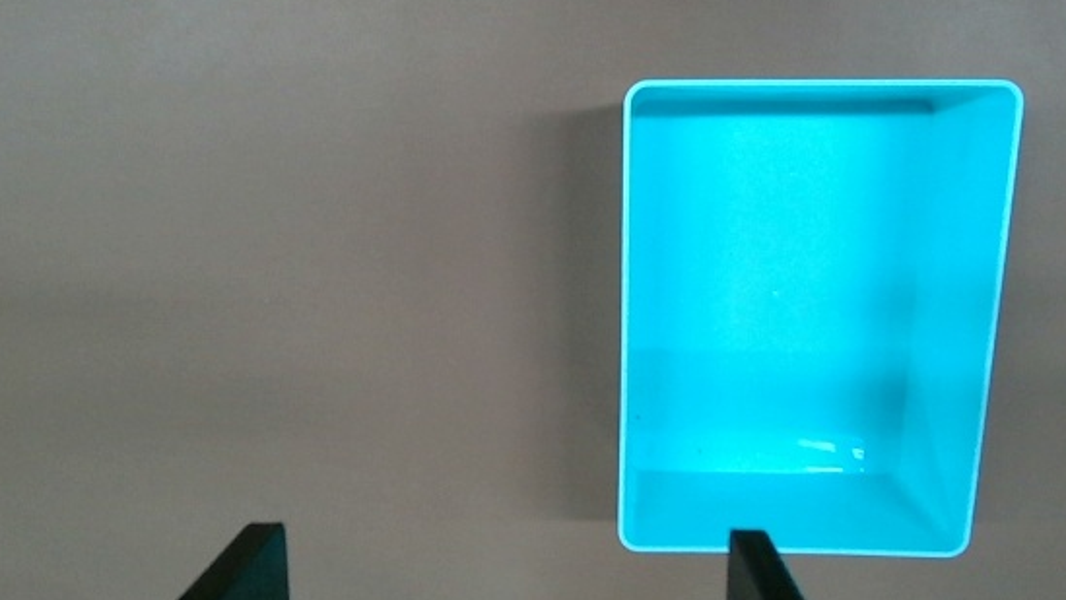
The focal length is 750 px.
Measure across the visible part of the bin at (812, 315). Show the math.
True span ≈ 24.6 cm
Edges: (622, 313), (997, 319)
Span in the image = √((997 − 622)² + (319 − 313)²) = 375 px
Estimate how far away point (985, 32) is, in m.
0.511
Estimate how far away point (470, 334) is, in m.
0.573
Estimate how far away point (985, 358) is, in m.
0.464
